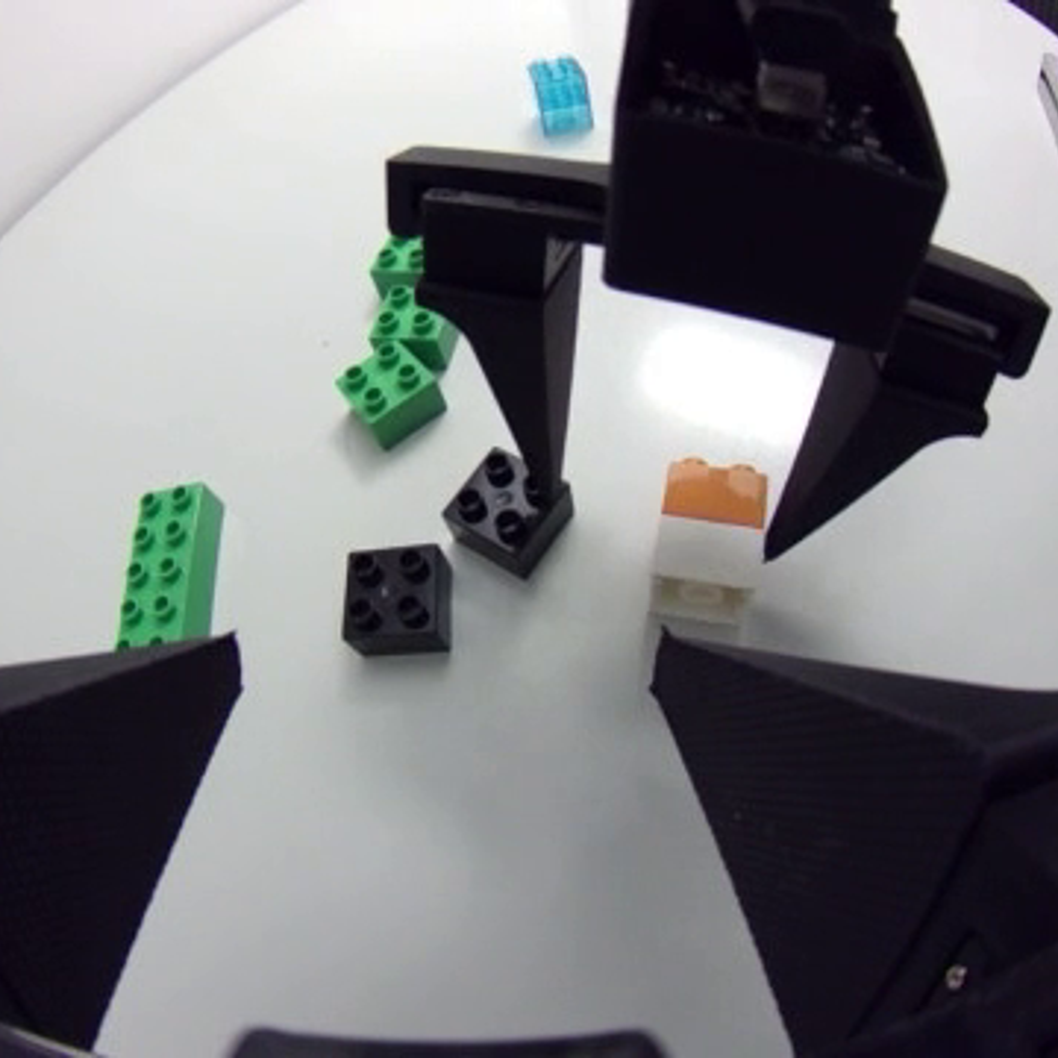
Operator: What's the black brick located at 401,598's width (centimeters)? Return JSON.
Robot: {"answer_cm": 3.4}
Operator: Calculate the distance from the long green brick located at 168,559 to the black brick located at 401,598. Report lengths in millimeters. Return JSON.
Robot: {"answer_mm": 97}
